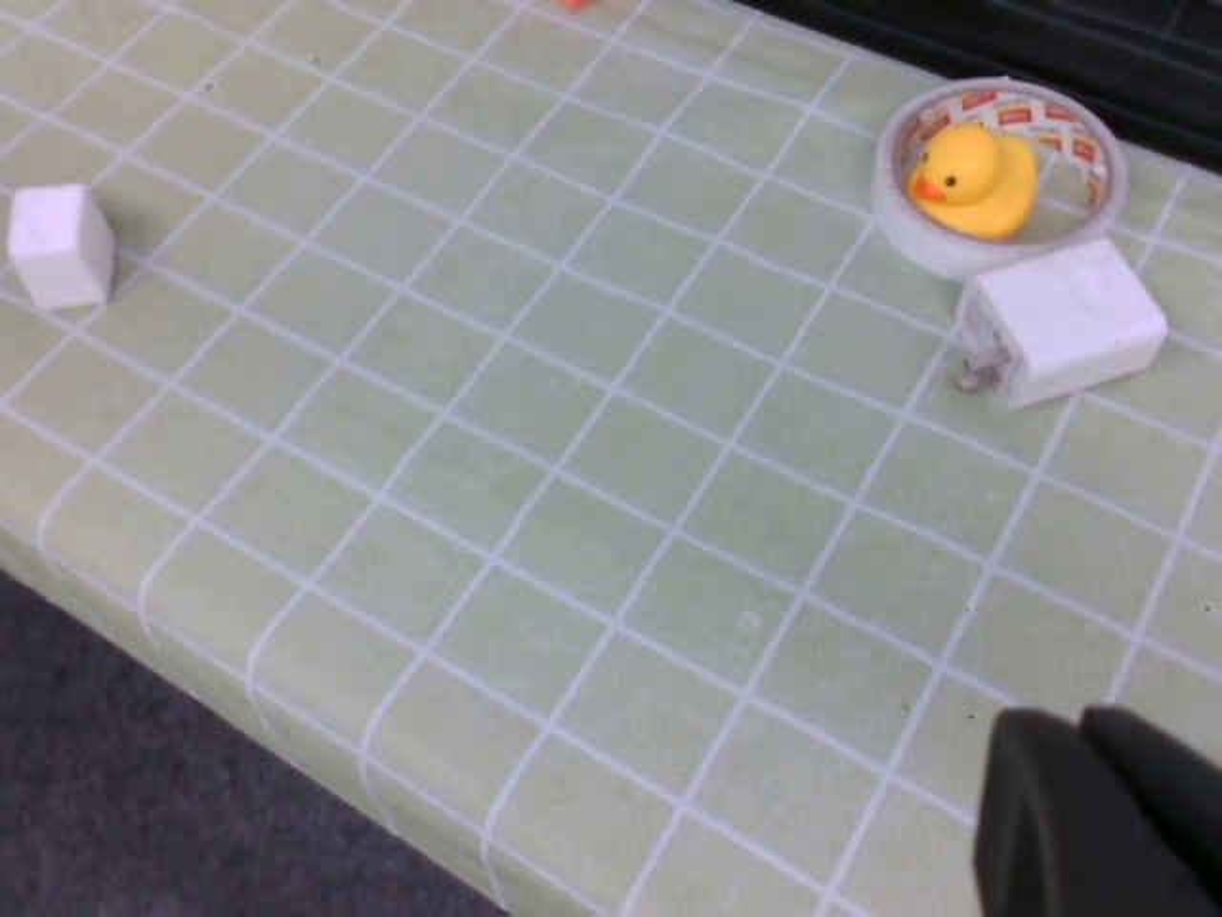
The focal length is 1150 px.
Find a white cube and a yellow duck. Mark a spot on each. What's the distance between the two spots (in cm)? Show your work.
White cube: pixel (62, 239), depth ~ 42.6 cm
Yellow duck: pixel (974, 180), depth ~ 42.0 cm
Offset across the image ~ 33.1 cm
Depth offset = 42.6 - 42.0 = 0.6 cm
Distance = sqrt(offset across the image**2 + depth offset**2) = sqrt(33.1**2 + 0.6**2) = 33.1 cm
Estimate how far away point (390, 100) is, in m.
0.497
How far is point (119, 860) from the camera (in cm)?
108.1
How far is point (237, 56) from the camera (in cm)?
51.2
